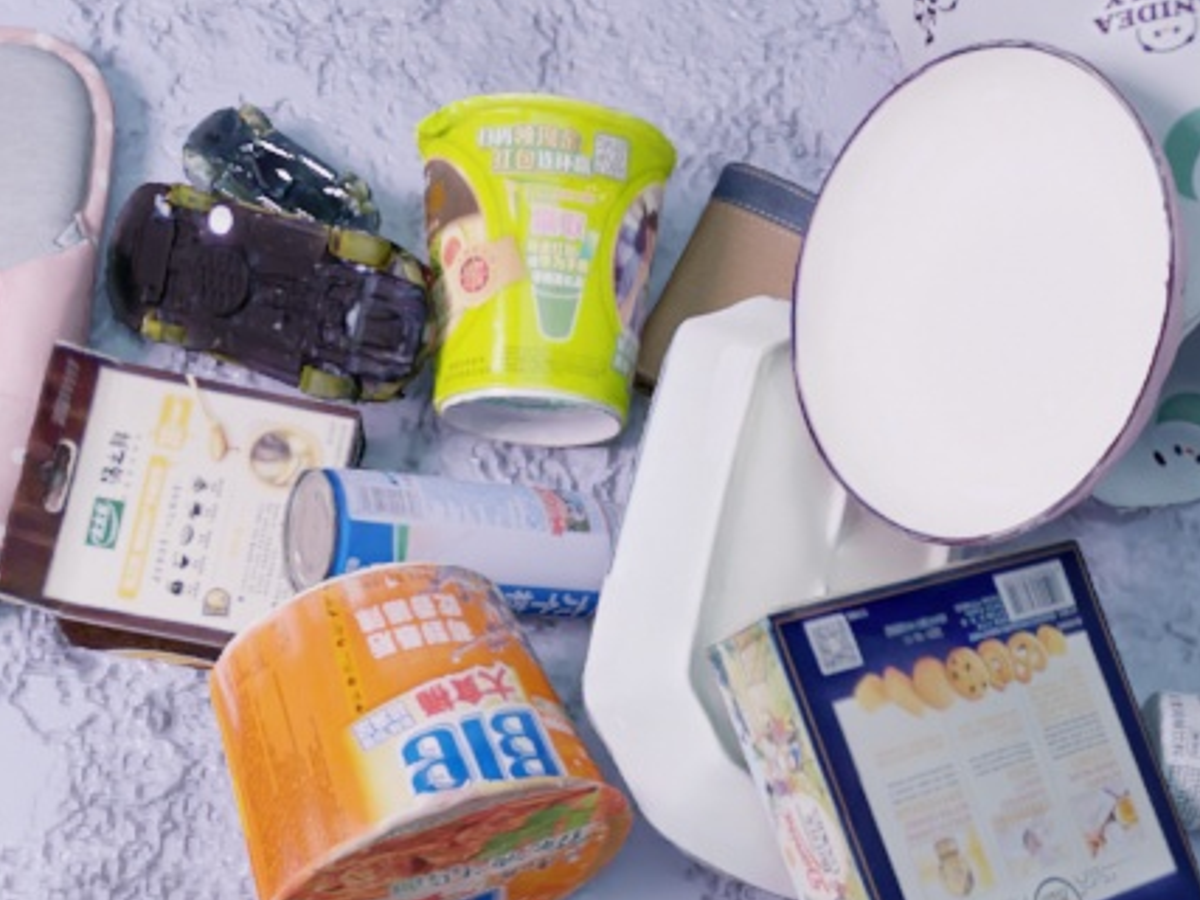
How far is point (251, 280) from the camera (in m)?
1.048
